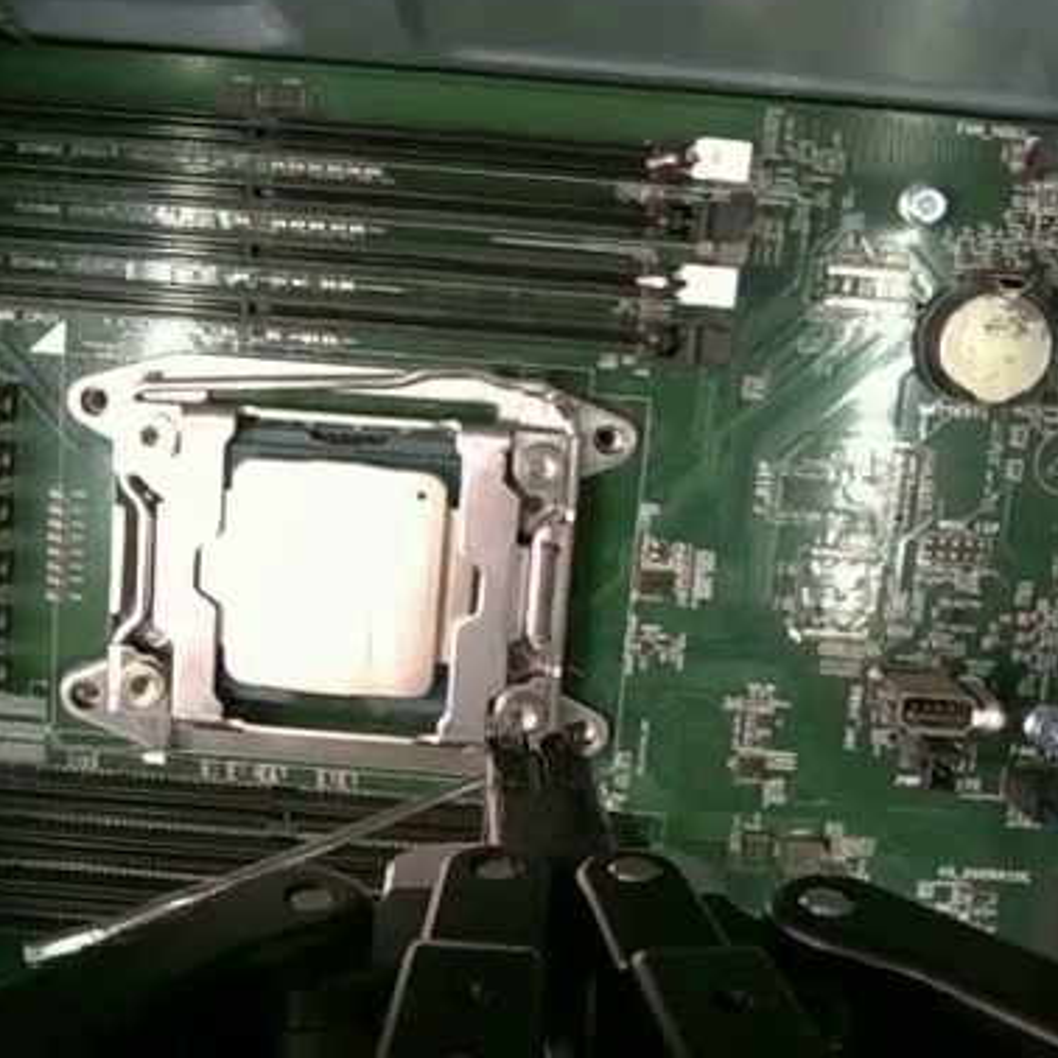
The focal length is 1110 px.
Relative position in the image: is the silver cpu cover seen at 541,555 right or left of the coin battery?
left
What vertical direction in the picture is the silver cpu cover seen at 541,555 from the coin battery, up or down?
down
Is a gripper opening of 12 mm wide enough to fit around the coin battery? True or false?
false
